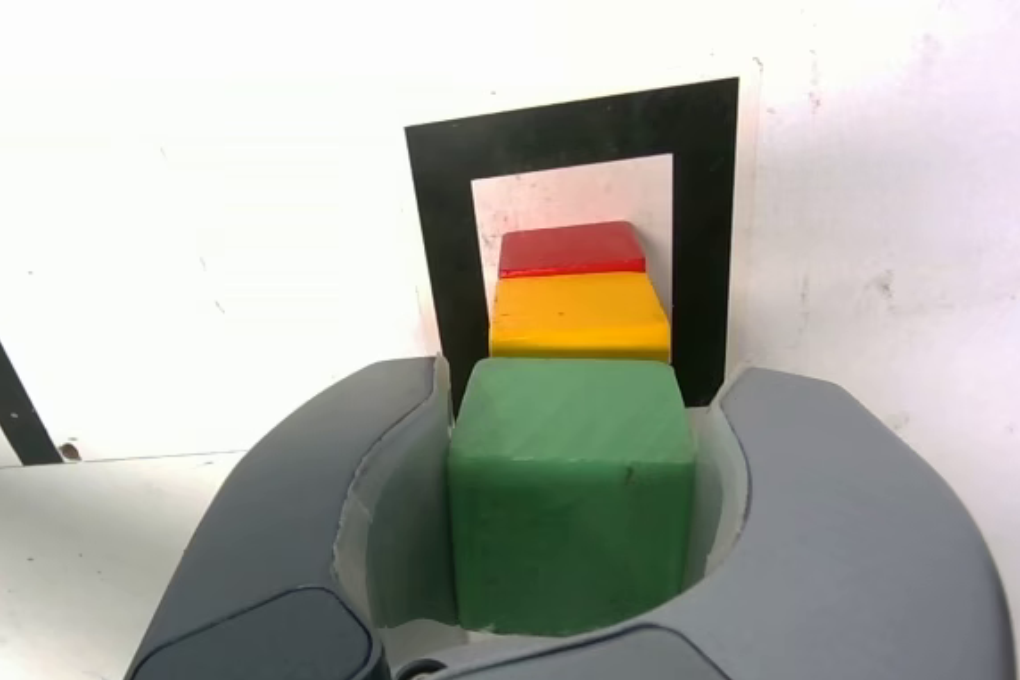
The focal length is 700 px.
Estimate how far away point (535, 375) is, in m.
0.131
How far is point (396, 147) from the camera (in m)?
0.215
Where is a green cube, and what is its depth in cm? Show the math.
Location: (569, 450)
Edge pixels: (450, 497), (690, 497)
Size in pixels = 690 - 450 = 240 px
Real size ~ 3.7 cm
Distance from the camera = focal length * real size / size in pixels = 700 * 3.7 / 240 = 10.8 cm
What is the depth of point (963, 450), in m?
0.248
